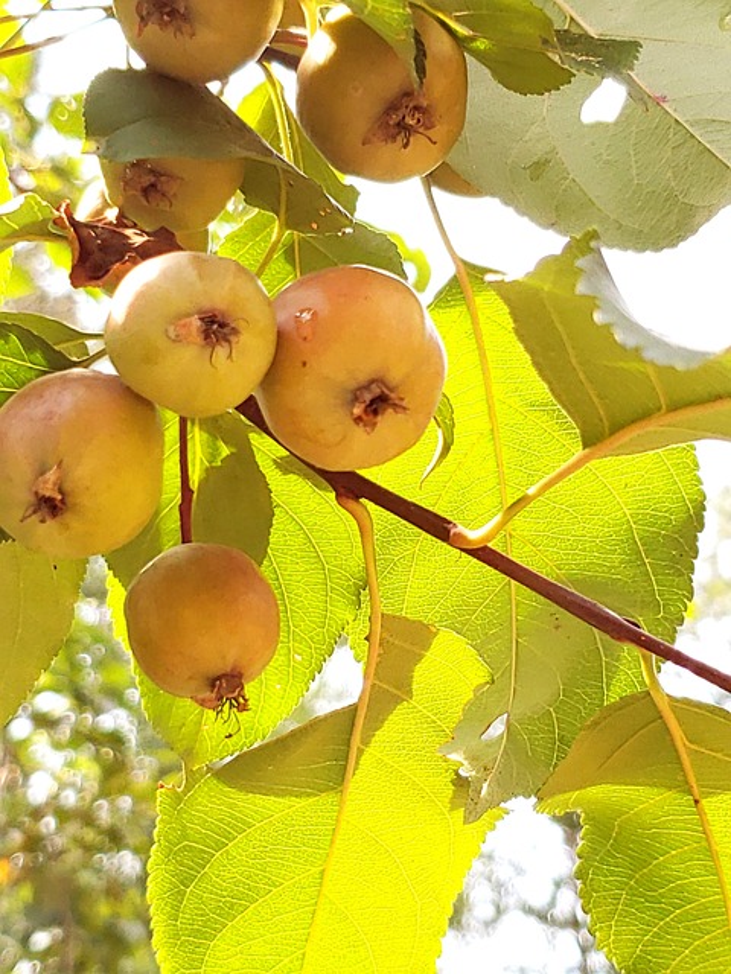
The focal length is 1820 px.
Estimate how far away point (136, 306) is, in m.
0.25
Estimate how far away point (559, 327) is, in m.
0.27
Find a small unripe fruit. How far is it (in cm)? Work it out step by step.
Pixel: (352, 369)
Edges: (340, 469), (364, 267)
Size in the image = sqrt((364 - 340)^2 + (469 - 267)^2) = 203 px
Real size ≈ 2.8 cm
Depth = focal length * real size / size in the image = 1820 * 2.8 / 203 = 25.1 cm
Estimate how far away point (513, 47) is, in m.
0.27
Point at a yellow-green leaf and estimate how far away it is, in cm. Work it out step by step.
Pixel: (326, 836)
Edges: (165, 973), (485, 677)
Size in the image = sqrt((485 - 165)^2 + (973 - 677)^2) = 436 px
Real size ≈ 7.9 cm
Depth = focal length * real size / size in the image = 1820 * 7.9 / 436 = 33.0 cm
